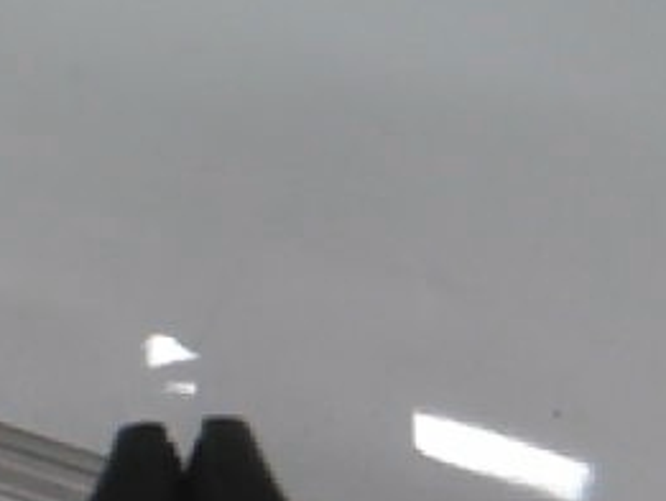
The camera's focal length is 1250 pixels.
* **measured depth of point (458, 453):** 178 mm.
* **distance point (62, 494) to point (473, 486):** 56 mm.
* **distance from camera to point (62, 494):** 165 mm.
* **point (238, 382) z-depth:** 174 mm.
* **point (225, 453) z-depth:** 105 mm.
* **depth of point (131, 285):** 174 mm.
